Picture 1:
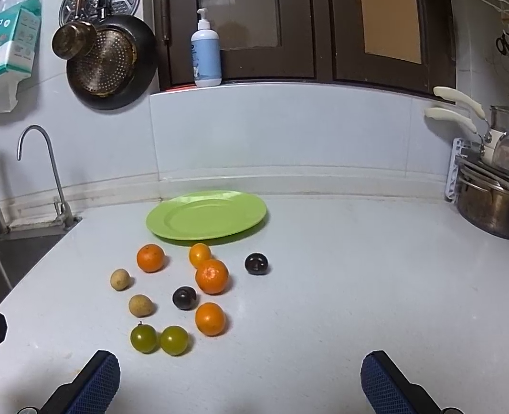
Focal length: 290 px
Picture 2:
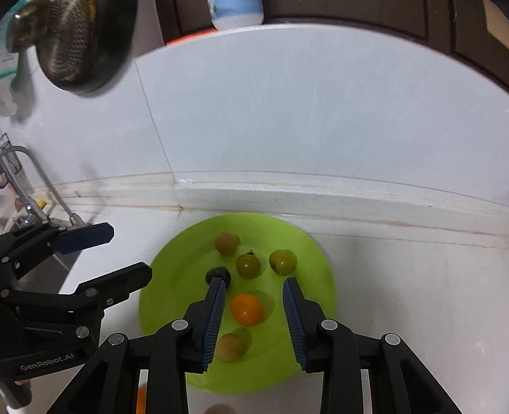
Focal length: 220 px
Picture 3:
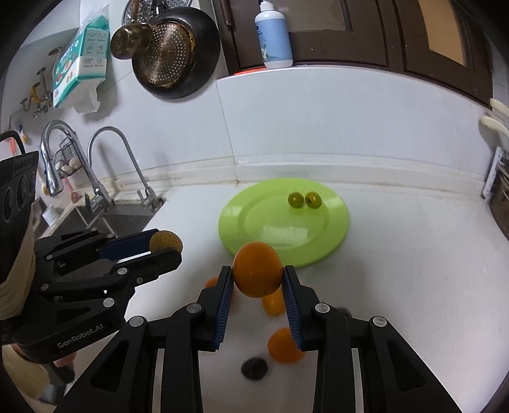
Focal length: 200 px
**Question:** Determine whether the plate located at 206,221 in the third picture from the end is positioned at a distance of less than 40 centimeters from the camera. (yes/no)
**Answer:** No

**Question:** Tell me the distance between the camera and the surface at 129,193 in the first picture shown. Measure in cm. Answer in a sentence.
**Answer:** Relative to the camera, the surface at 129,193 in the first picture shown sits at a depth of 65.3 centimeters.

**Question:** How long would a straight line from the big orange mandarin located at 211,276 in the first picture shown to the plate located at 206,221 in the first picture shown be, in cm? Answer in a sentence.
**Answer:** The distance separating the big orange mandarin located at 211,276 in the first picture shown and the plate located at 206,221 in the first picture shown is roughly 21.1 centimeters.

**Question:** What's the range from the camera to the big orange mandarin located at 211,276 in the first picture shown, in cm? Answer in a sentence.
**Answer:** In camera coordinates, the big orange mandarin located at 211,276 in the first picture shown has a depth of 32.3 centimeters.

